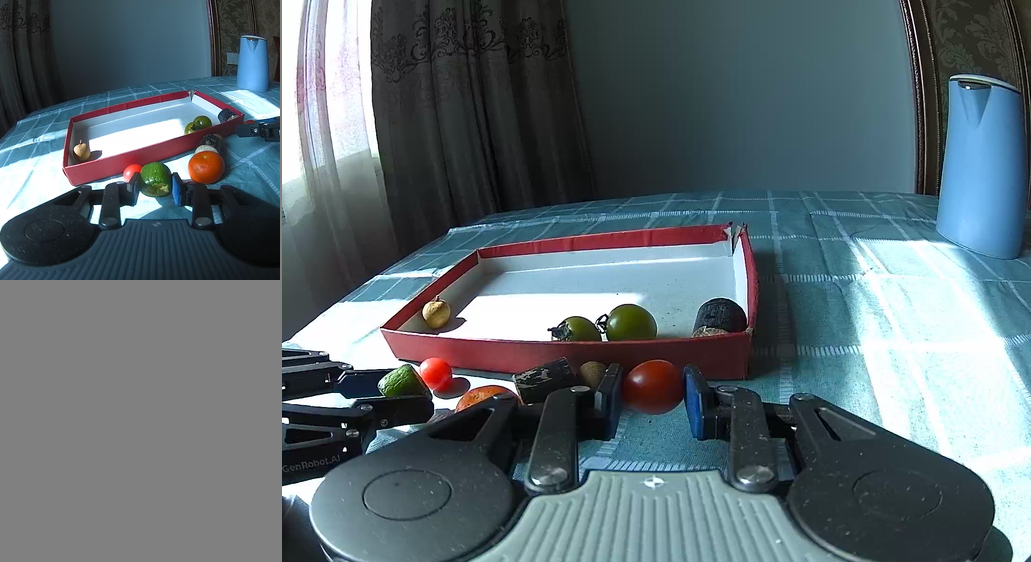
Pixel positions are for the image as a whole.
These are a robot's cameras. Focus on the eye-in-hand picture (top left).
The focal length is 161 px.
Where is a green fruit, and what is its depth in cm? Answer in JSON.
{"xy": [155, 178], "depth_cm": 13.8}
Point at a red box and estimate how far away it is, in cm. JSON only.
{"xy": [126, 161], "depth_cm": 20.1}
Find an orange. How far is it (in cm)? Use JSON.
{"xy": [205, 167], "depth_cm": 17.1}
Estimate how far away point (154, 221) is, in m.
0.061
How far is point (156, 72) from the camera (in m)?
1.153
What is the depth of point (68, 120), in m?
0.405
